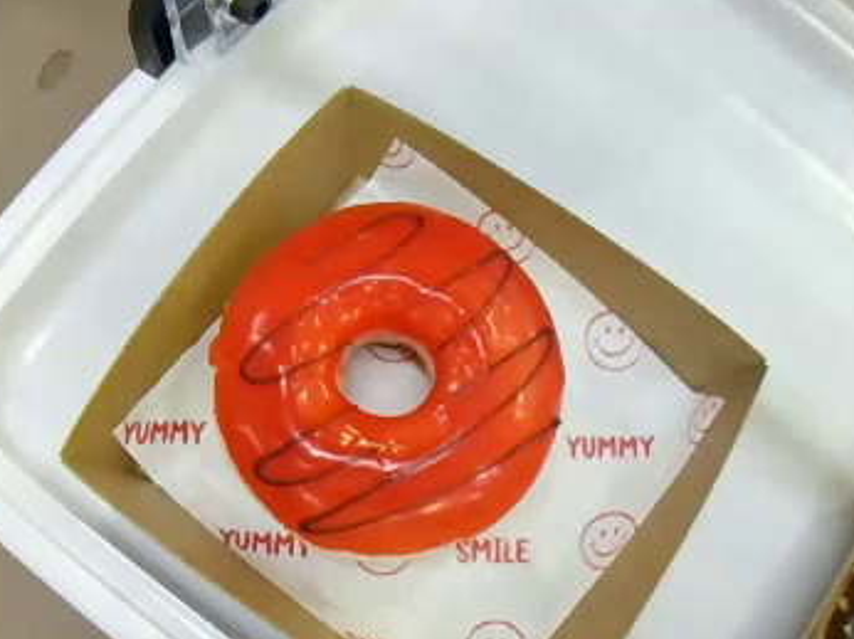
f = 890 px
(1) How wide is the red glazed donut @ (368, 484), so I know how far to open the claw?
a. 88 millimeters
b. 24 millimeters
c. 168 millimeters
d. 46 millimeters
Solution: a
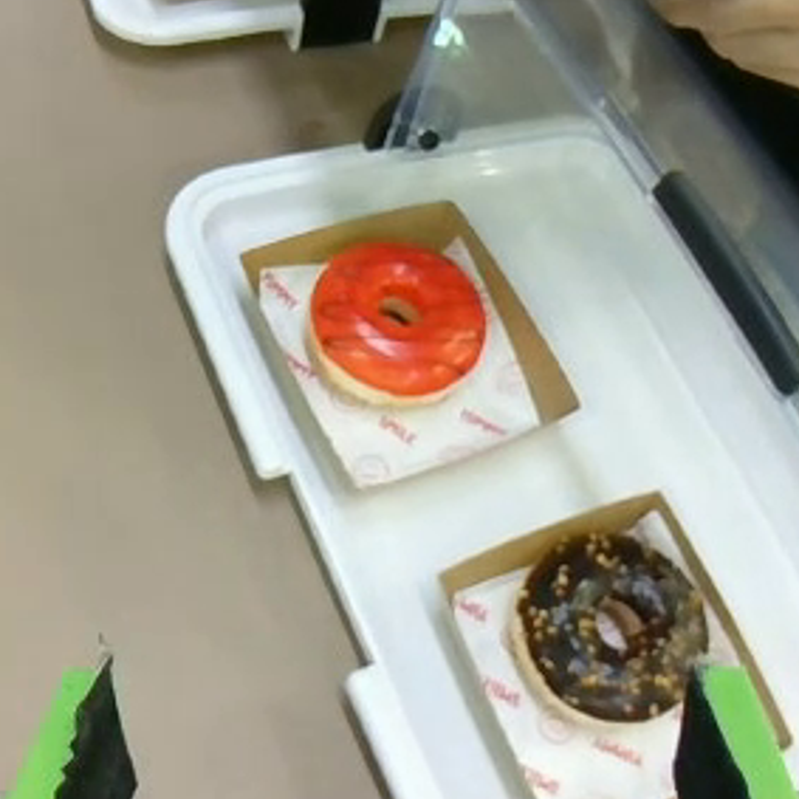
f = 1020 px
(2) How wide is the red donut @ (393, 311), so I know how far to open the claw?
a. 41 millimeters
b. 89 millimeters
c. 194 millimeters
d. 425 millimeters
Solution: b
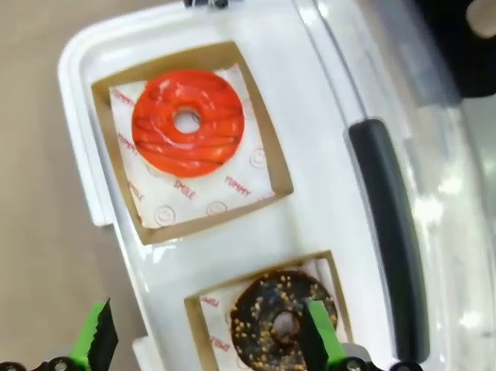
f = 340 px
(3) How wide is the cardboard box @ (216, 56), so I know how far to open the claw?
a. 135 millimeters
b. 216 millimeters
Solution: a
